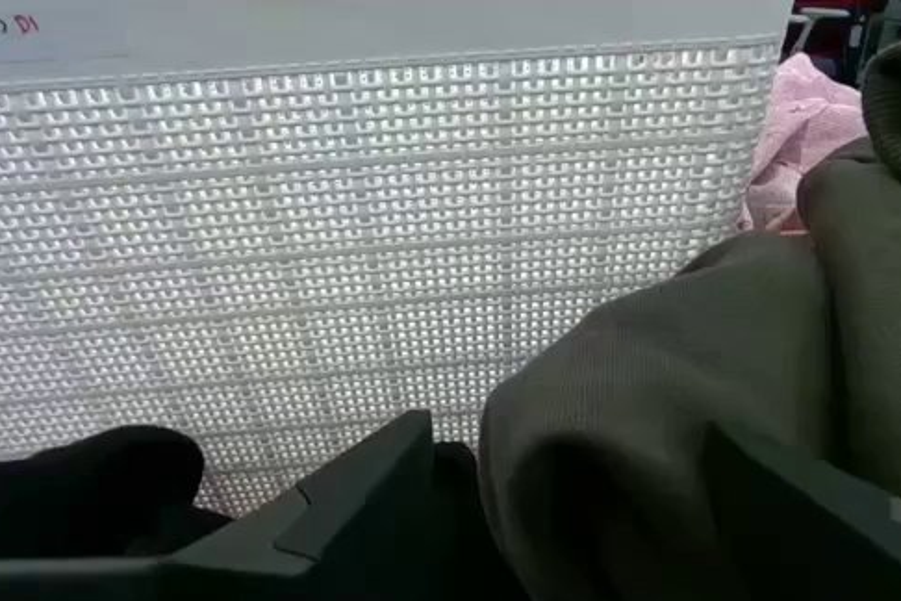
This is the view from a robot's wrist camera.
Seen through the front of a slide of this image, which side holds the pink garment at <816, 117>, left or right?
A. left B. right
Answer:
B
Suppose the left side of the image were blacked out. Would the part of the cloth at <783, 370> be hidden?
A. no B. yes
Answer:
A
